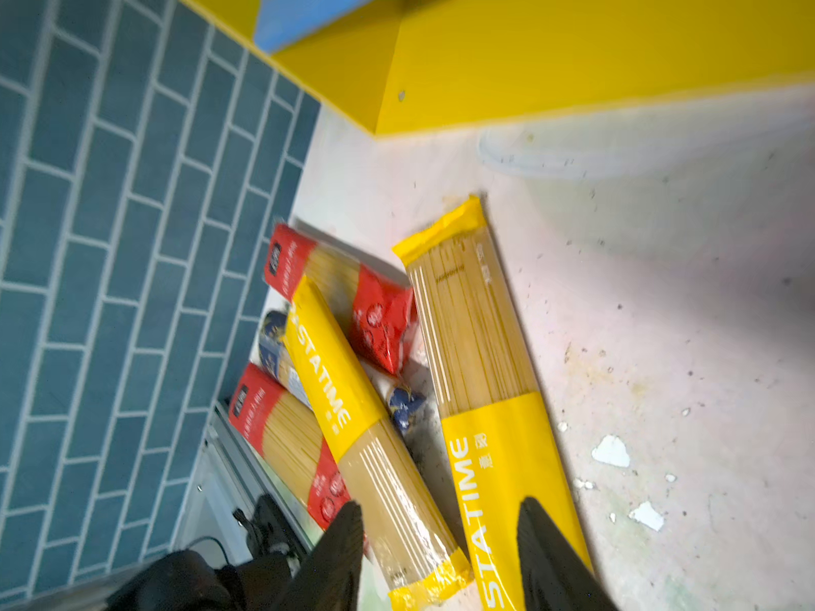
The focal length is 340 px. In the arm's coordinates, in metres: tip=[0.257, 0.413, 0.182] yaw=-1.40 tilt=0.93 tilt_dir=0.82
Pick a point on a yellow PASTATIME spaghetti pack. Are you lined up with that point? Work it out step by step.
Yellow PASTATIME spaghetti pack: pixel (505, 463)
Spot straight below the gripper: (597, 452)
Offset right in the image ≈ -0.054 m
Offset up in the image ≈ -0.009 m
Image right, in the arm's axes = (cos(yaw), sin(yaw)) = (cos(-1.40), sin(-1.40)) = (0.170, -0.985)
Image up, in the arm's axes = (-sin(yaw), cos(yaw)) = (0.985, 0.170)
Move = offset right * image right + offset up * image up = -0.054 * (0.170, -0.985) + (-0.009) * (0.985, 0.170) = (-0.018, 0.052) m
New position = tip + move = (0.257, 0.413) + (-0.018, 0.052) = (0.239, 0.465) m
Distance to move = sqrt((-0.018)^2 + 0.052^2) = 0.055 m
Lined up (within 0.02 m)? 0.055 >= 0.02, so no
